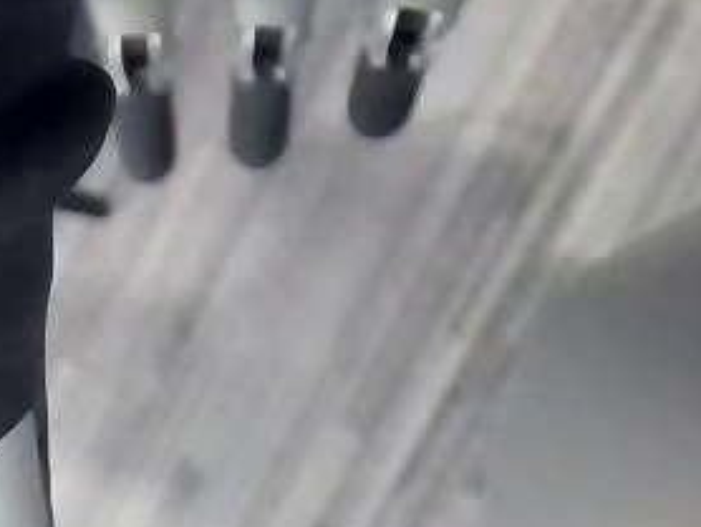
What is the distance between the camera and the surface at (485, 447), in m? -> 0.528 meters
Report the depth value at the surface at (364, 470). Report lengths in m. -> 0.546 meters
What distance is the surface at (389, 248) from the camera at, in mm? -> 564 millimeters
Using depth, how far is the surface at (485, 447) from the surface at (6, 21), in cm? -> 51.4 centimeters
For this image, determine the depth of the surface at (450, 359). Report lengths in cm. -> 54.2 centimeters
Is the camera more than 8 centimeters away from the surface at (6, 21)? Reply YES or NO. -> NO
